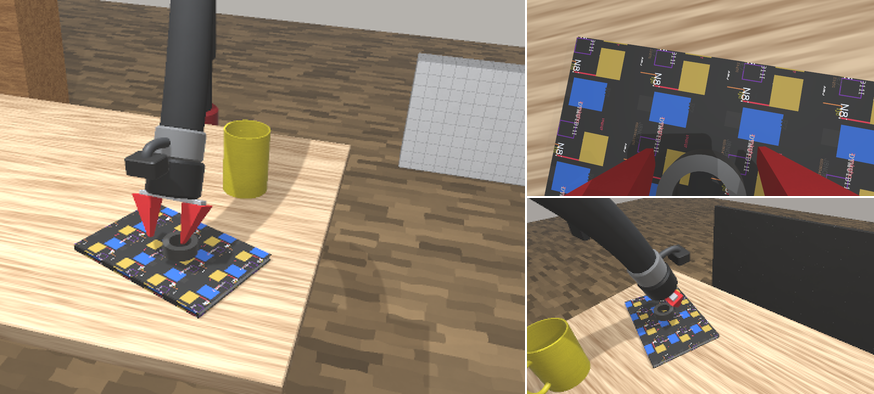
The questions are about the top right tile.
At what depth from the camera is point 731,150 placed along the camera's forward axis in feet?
0.46

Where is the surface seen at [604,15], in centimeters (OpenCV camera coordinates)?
(-7.1, -6.1, 16.6)

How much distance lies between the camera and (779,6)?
0.15 meters

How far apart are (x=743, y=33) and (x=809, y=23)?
0.04 meters

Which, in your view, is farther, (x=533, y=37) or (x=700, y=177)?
(x=533, y=37)

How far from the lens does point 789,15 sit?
0.15 metres

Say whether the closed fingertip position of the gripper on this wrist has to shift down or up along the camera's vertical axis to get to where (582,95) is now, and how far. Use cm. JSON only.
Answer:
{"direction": "up", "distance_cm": 2.9}

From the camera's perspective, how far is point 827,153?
133 millimetres

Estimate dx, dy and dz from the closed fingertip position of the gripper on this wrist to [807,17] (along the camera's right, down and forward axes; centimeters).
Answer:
(6.9, -8.2, 4.2)

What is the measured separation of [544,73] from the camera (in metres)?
0.17

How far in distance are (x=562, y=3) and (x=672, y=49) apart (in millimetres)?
95

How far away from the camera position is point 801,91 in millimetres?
137

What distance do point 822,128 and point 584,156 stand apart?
0.505ft

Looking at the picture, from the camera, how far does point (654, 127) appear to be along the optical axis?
0.479ft

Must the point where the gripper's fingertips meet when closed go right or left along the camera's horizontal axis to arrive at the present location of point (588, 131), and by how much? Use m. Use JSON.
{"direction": "left", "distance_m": 0.078}

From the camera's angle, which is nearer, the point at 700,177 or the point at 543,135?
the point at 700,177

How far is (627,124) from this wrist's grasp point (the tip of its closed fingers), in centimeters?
6.7

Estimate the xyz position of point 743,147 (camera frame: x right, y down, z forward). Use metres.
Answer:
(0.027, 0.030, 0.139)

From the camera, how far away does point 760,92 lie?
0.458 feet

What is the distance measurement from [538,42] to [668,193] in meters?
0.15

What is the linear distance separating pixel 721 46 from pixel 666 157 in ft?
0.27

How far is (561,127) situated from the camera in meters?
0.15

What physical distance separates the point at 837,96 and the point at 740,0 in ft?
0.29

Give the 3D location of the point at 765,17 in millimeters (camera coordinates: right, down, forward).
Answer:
(44, -55, 152)

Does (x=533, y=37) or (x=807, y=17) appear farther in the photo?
(x=533, y=37)
